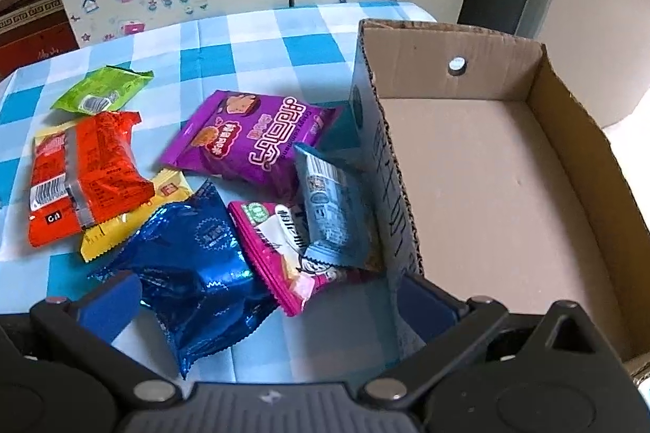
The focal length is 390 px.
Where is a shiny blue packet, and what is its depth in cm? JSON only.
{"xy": [202, 290], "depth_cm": 19.4}
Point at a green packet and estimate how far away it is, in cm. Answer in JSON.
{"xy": [105, 88], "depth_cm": 34.1}
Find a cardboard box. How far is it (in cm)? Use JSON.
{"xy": [499, 188], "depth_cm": 27.4}
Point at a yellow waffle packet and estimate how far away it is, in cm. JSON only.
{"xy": [170, 183], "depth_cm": 28.5}
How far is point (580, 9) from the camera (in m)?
0.39
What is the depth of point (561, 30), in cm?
42.0
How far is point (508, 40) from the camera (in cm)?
28.7
